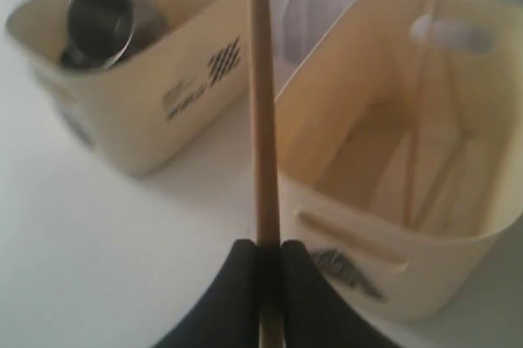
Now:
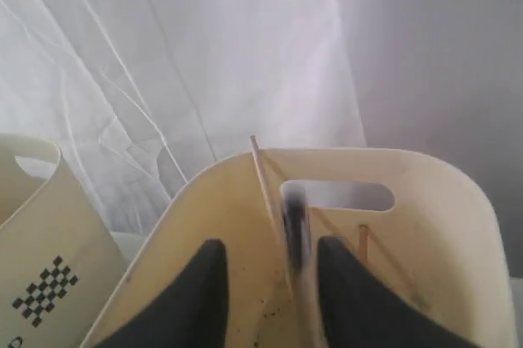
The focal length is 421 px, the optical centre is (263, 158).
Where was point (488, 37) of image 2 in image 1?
out of view
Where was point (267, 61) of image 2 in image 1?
out of view
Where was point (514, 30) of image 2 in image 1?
out of view
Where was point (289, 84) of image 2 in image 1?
out of view
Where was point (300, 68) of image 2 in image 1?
out of view
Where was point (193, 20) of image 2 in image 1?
out of view
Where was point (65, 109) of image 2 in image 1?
out of view
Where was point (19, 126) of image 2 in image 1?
out of view
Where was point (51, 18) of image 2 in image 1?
out of view
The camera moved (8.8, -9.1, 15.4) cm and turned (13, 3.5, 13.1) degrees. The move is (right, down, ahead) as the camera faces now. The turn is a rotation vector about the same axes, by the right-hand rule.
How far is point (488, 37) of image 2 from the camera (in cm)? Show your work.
Match in image 1: out of view, so can't triangulate
Estimated depth ≈ 27.5 cm
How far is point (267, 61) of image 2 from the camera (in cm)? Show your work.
Match in image 1: out of view, so can't triangulate
Estimated depth ≈ 34.0 cm
